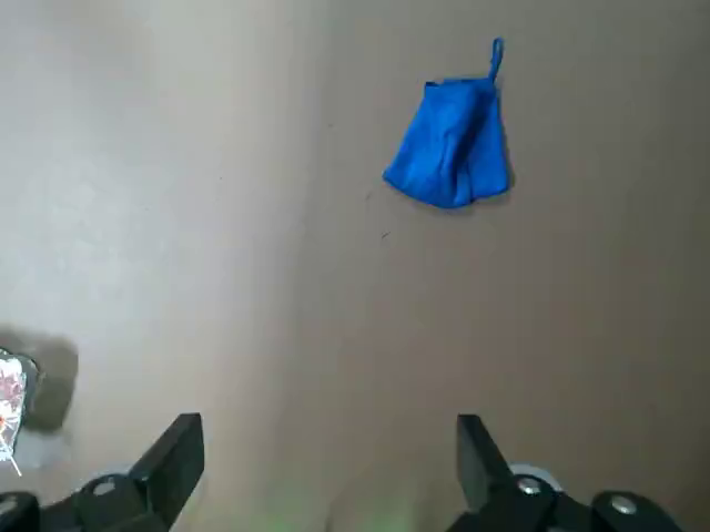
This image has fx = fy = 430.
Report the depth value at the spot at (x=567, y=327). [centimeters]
Maybe 59.5 centimeters.
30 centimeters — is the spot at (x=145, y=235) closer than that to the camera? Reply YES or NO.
NO
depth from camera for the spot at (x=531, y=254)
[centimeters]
Its depth is about 57.3 centimeters.
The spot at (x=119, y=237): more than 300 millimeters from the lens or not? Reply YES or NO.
YES
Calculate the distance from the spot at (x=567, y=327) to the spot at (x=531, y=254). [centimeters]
11.9 centimeters or so.
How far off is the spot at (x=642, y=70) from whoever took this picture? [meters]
The spot at (x=642, y=70) sits about 0.523 meters away.
